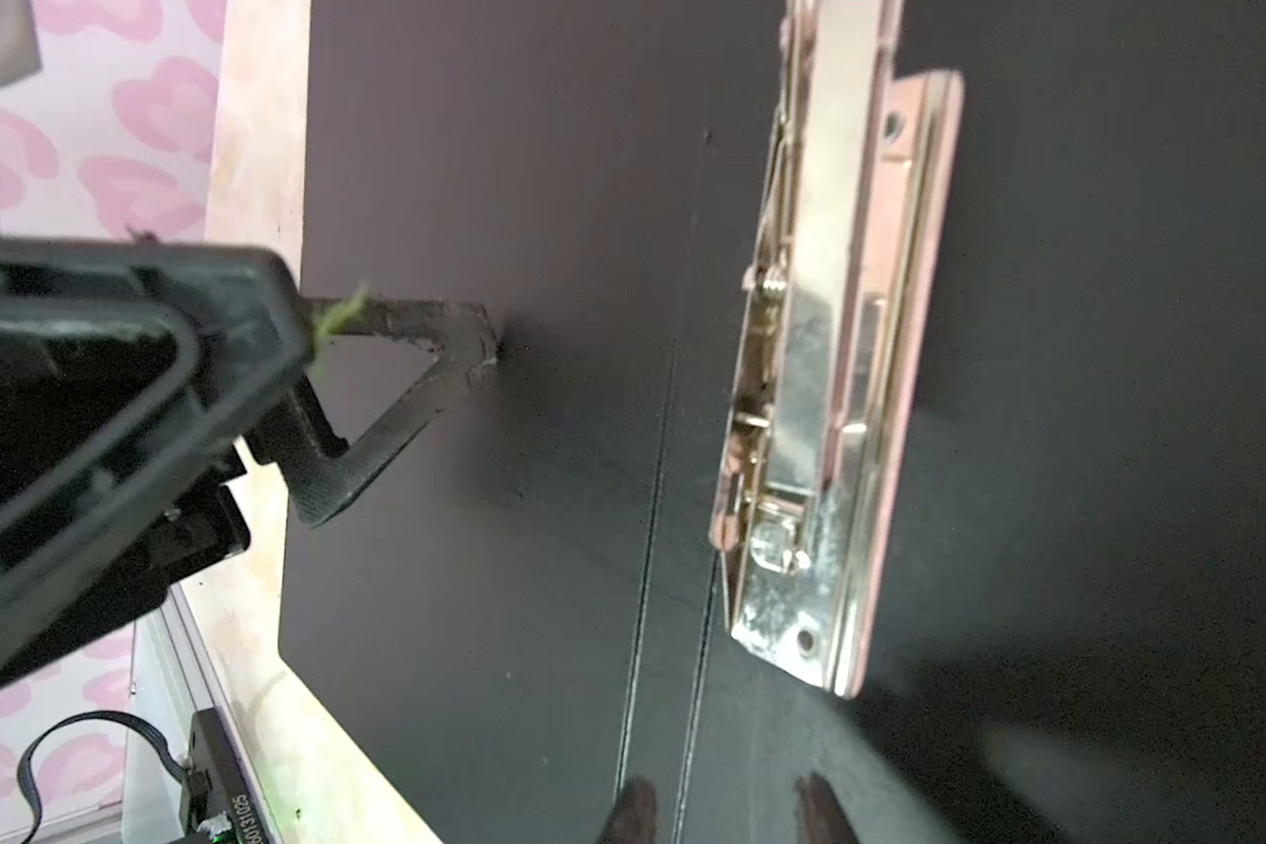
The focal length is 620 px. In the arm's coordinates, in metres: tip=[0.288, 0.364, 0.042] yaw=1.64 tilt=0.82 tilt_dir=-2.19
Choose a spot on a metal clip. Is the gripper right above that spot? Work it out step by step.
Metal clip: at (839, 277)
Where the gripper would land: (814, 746)
Offset right in the picture ≈ 0.014 m
Offset up in the picture ≈ 0.076 m
Picture right, in the arm's axes = (cos(yaw), sin(yaw)) = (cos(1.64), sin(1.64)) = (-0.069, 0.998)
Picture up, in the arm's axes = (-sin(yaw), cos(yaw)) = (-0.998, -0.069)
Move = offset right × picture right + offset up × picture up = 0.014 × (-0.069, 0.998) + 0.076 × (-0.998, -0.069) = (-0.077, 0.009) m
New position = tip + move = (0.288, 0.364) + (-0.077, 0.009) = (0.211, 0.373) m
Length of the move = √((-0.077)² + 0.009²) = 0.078 m
Lined up (within 0.02 m)? 0.078 ≥ 0.02, so no
